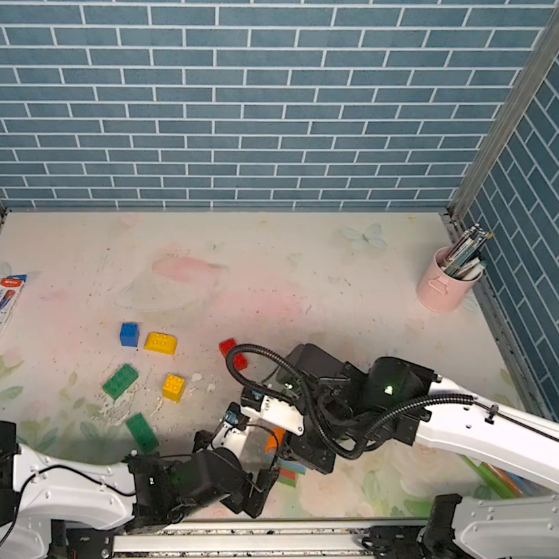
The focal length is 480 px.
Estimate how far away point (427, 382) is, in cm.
51.4
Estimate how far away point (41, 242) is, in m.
1.176
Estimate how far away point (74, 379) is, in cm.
94.7
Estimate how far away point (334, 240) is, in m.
1.186
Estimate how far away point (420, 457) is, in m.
0.858
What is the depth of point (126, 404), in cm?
91.3
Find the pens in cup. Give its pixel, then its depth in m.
(464, 261), 0.987 m
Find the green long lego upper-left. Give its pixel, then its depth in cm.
(119, 381), 92.8 cm
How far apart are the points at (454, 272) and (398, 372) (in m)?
0.570
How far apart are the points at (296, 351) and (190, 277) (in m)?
0.526
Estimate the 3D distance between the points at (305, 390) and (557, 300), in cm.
65.4
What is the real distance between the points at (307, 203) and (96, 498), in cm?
92.0
